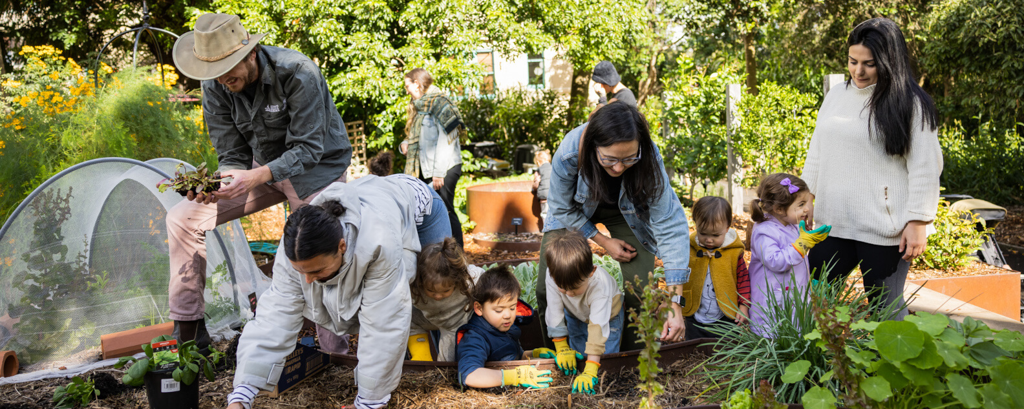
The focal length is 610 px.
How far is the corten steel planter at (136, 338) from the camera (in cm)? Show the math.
Opposite edges: (100, 345), (173, 330)
Actual size: about 36.1 cm
Apparent size = sqrt((173 - 100)^2 + (345 - 330)^2) = 75 px
Depth = focal length * actual size / apparent size = 610 * 36.1 / 75 = 293.6 cm
